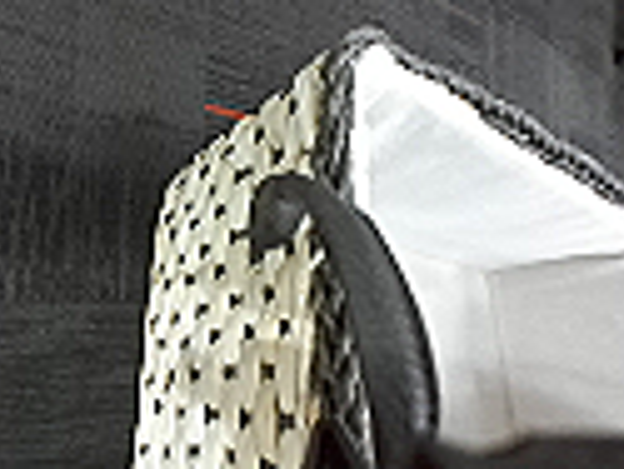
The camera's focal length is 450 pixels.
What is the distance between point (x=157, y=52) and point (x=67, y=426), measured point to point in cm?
roughly 44.2 centimeters

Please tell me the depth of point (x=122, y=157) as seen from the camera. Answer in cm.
roughly 49.9 centimeters

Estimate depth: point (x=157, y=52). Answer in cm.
roughly 53.4 centimeters

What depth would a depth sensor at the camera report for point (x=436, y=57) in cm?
roughly 89.9 centimeters

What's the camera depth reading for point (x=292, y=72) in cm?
roughly 67.1 centimeters

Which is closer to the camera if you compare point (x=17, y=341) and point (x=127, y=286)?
point (x=17, y=341)

